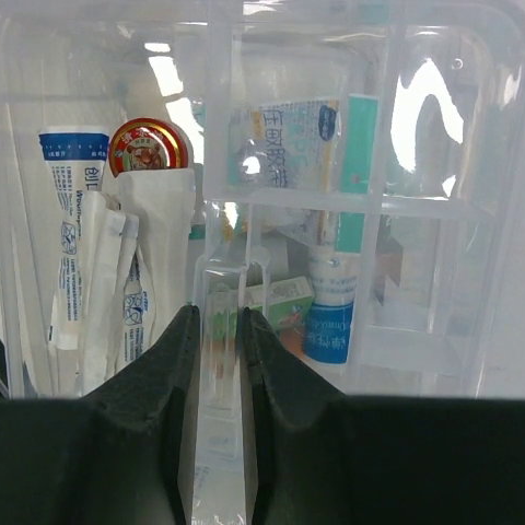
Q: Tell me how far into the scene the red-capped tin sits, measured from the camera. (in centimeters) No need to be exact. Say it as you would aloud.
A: Fifteen centimetres
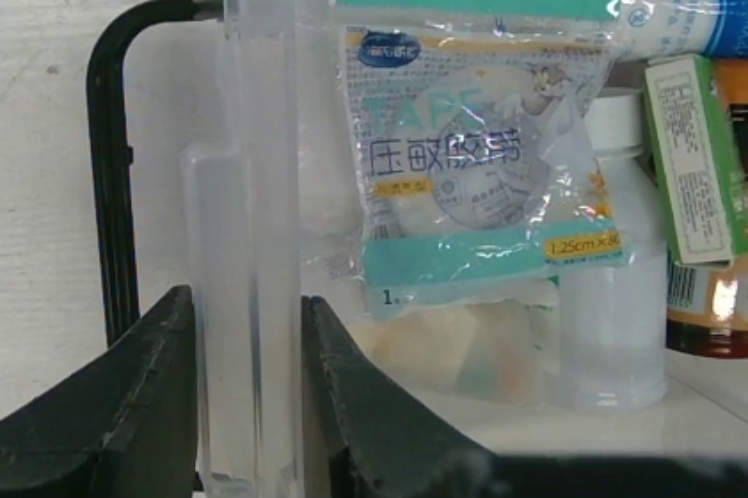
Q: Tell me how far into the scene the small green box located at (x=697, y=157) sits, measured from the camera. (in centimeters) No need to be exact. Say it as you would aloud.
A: Twenty-one centimetres
